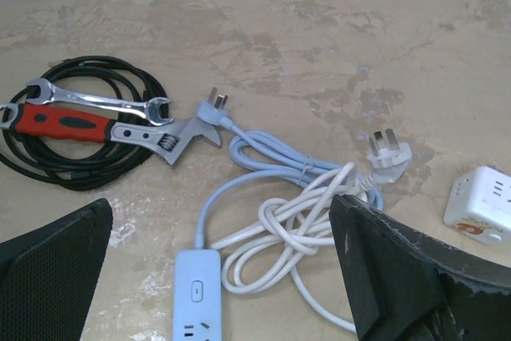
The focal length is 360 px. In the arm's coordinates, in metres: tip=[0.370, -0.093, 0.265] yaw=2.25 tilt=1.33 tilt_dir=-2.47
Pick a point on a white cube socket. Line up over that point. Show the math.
White cube socket: pixel (488, 201)
Where the gripper would land: (229, 277)
Offset right in the picture ≈ 0.255 m
Offset up in the picture ≈ 0.065 m
Picture right, in the arm's axes = (cos(yaw), sin(yaw)) = (cos(2.25), sin(2.25)) = (-0.628, 0.778)
Picture up, in the arm's axes = (-sin(yaw), cos(yaw)) = (-0.778, -0.628)
Move = offset right · picture right + offset up · picture up = 0.255 · (-0.628, 0.778) + 0.065 · (-0.778, -0.628) = (-0.211, 0.158) m
Goal = tip + move = (0.370, -0.093) + (-0.211, 0.158) = (0.159, 0.065) m
Distance to move = √((-0.211)² + 0.158²) = 0.264 m
Lined up before the move (within 0.02 m)? 0.264 ≥ 0.02, so no
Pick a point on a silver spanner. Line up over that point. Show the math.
Silver spanner: pixel (52, 95)
Where the gripper would land: (229, 277)
Offset right in the picture ≈ -0.207 m
Offset up in the picture ≈ 0.193 m
Picture right, in the arm's axes = (cos(yaw), sin(yaw)) = (cos(2.25), sin(2.25)) = (-0.628, 0.778)
Picture up, in the arm's axes = (-sin(yaw), cos(yaw)) = (-0.778, -0.628)
Move = offset right · picture right + offset up · picture up = -0.207 · (-0.628, 0.778) + 0.193 · (-0.778, -0.628) = (-0.020, -0.282) m
Goal = tip + move = (0.370, -0.093) + (-0.020, -0.282) = (0.350, -0.375) m
Distance to move = √((-0.020)² + (-0.282)²) = 0.283 m
Lined up before the move (within 0.02 m)? 0.283 ≥ 0.02, so no
